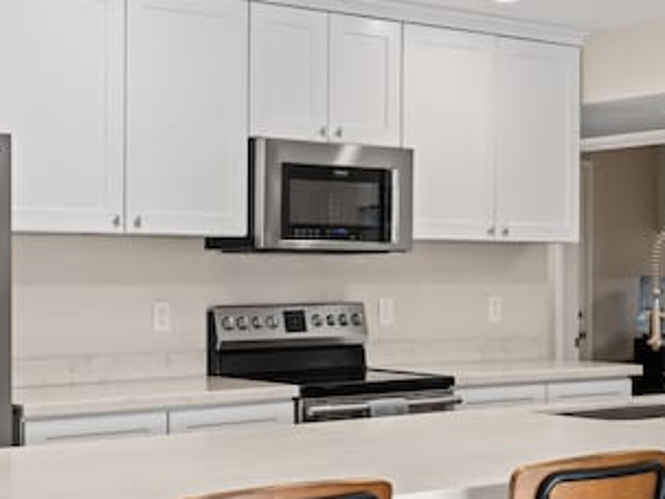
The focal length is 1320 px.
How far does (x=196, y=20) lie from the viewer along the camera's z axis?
458 cm

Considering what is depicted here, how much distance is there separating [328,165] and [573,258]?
2.70m

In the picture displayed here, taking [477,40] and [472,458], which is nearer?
[472,458]

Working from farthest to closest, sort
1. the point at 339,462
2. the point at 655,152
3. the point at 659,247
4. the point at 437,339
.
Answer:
the point at 655,152 > the point at 437,339 > the point at 659,247 > the point at 339,462

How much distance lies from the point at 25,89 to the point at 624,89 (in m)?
2.55

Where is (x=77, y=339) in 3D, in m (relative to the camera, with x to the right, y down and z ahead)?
(-0.90, 0.32, 4.65)

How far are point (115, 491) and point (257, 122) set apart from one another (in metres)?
2.68

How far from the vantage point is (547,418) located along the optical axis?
3282mm

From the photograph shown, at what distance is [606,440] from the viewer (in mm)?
2823

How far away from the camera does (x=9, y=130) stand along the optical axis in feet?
13.7

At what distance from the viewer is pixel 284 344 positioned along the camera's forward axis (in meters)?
5.06

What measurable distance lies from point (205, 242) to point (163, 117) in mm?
606

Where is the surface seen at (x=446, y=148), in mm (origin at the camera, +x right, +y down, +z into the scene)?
(449, -397, 5222)

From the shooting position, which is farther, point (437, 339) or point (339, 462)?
point (437, 339)

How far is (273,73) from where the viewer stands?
187 inches

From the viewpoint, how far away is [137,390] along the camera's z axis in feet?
14.1

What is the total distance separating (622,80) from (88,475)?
3756 millimetres

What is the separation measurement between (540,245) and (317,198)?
4.96ft

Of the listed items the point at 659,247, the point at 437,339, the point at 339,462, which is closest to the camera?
the point at 339,462

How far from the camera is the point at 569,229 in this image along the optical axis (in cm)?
560

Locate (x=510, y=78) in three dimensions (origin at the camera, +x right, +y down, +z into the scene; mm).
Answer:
(726, -698, 5420)

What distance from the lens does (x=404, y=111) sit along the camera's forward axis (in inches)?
201
